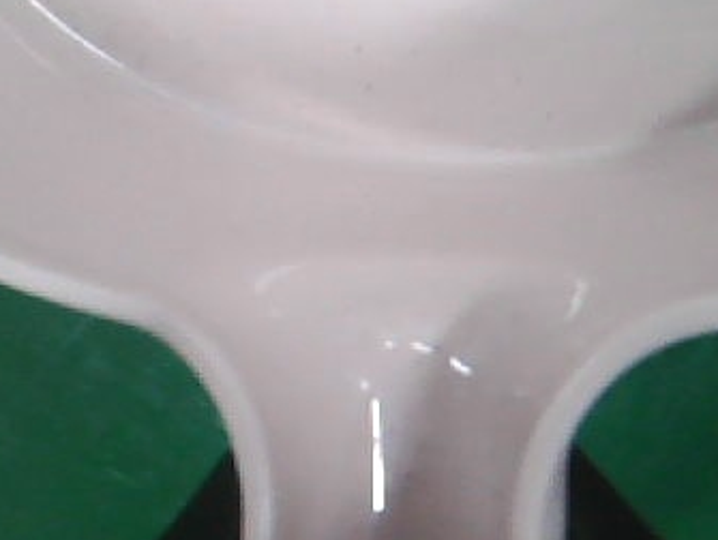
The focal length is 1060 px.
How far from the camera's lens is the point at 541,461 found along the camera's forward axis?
10.0 centimetres

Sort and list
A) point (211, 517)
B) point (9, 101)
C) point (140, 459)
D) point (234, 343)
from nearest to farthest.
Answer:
point (211, 517)
point (234, 343)
point (9, 101)
point (140, 459)

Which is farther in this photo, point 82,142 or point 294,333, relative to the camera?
point 82,142

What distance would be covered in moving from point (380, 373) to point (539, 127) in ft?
0.16

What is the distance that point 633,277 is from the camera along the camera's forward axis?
0.13 metres

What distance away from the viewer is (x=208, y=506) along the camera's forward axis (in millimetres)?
100

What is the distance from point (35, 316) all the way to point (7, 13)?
9.7 centimetres

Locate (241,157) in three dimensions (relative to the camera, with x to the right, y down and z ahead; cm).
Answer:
(-1.7, -1.6, 14.8)

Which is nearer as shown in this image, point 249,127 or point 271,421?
point 271,421

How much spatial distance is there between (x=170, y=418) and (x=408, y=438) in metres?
0.13

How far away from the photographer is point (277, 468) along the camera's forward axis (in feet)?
0.34

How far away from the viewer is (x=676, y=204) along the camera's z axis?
0.434 feet

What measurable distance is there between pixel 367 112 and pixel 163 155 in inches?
1.14

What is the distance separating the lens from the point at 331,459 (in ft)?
0.36

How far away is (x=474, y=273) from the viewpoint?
130 millimetres

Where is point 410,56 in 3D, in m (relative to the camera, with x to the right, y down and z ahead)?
(0.007, -0.030, 0.147)

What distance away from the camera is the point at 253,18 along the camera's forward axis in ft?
0.49

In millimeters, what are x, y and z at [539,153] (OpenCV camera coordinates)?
(24, -16, 143)

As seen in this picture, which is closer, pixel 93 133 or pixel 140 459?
pixel 93 133

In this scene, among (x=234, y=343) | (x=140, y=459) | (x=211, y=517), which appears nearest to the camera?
(x=211, y=517)

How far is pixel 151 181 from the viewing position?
0.467 feet

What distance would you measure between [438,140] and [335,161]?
0.01 m

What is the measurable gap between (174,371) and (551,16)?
0.12 metres
